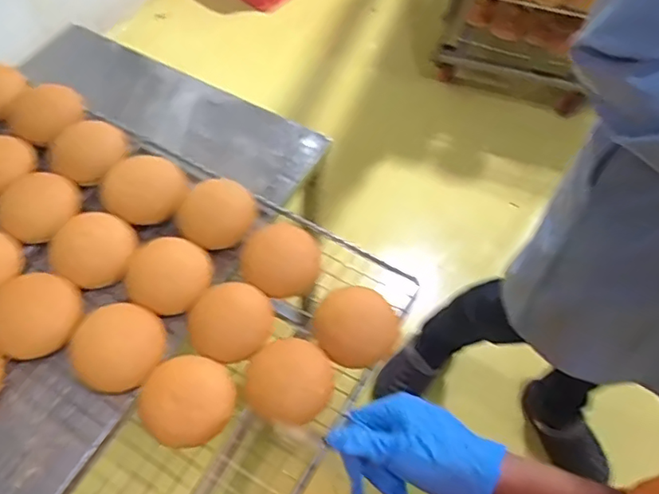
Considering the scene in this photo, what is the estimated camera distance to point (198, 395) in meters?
0.566

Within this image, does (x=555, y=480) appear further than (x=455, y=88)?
No

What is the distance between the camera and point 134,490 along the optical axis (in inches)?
21.25

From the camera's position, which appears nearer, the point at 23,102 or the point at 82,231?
the point at 82,231

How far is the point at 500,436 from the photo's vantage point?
149.4 centimetres

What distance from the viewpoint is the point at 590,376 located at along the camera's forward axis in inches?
34.41

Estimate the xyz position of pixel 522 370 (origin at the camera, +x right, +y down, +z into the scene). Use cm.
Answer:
(50.7, 32.8, 152.5)

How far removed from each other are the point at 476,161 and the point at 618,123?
1.339m

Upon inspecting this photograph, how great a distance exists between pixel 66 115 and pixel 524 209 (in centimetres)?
150.9

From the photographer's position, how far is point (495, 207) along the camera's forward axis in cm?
193.5

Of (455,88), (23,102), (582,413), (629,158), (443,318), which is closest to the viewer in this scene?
(629,158)

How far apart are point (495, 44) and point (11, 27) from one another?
172.2cm

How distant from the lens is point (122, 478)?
0.545 meters

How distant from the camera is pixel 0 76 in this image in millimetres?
753

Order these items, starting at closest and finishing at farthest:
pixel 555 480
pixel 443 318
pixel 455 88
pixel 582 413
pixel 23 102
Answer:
pixel 555 480 → pixel 23 102 → pixel 443 318 → pixel 582 413 → pixel 455 88

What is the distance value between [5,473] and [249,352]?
0.270 m

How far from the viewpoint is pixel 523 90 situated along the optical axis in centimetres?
207.7

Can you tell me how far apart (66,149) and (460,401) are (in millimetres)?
1190

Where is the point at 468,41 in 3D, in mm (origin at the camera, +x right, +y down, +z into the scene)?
(478, -708, 1978)

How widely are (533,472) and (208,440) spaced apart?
0.310 metres

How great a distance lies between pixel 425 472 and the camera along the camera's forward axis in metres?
0.407

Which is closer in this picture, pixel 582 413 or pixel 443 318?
pixel 443 318

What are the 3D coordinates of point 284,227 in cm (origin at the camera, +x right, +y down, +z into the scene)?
(-5.5, -2.3, 67.4)
